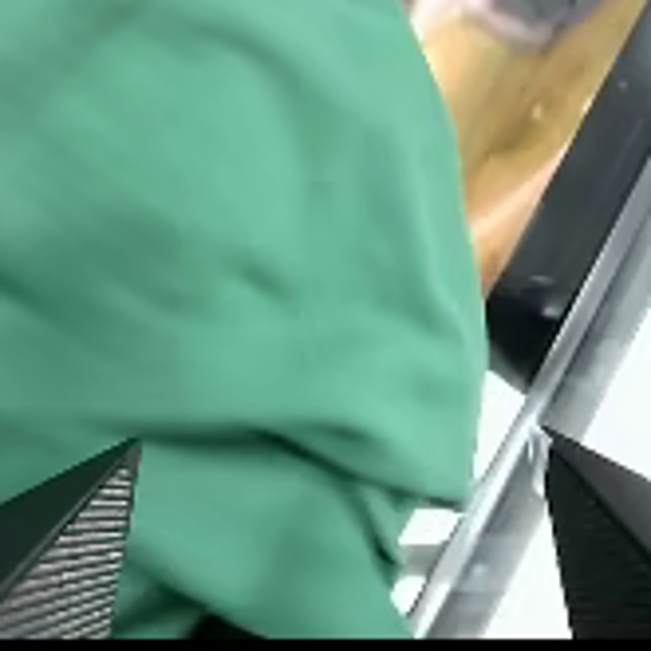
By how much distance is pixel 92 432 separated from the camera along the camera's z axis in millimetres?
322

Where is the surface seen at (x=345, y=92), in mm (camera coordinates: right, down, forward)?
(7, -88, 358)

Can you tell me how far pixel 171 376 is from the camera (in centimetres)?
33.5

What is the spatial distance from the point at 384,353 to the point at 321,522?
0.231 ft

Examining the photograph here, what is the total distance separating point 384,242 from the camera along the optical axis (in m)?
0.373

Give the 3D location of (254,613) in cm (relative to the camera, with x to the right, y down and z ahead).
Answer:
(-2.6, 10.6, 34.9)

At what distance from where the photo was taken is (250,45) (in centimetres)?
33.7

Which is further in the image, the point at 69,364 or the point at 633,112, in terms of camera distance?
the point at 633,112

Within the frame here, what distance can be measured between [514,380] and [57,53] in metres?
0.232

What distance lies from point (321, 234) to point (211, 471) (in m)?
0.098

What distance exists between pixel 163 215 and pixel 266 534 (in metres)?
0.125

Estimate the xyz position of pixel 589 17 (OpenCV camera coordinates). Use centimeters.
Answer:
(11.7, -13.7, 42.0)

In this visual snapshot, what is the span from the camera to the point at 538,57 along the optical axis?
16.03 inches

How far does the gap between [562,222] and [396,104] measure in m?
0.102

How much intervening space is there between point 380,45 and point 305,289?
99 mm

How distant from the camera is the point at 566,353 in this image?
1.409 feet

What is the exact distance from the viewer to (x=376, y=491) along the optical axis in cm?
38.0

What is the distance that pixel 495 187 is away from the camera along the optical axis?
0.402 meters

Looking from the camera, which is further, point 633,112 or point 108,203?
point 633,112

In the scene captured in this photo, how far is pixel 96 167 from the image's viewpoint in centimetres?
31.6
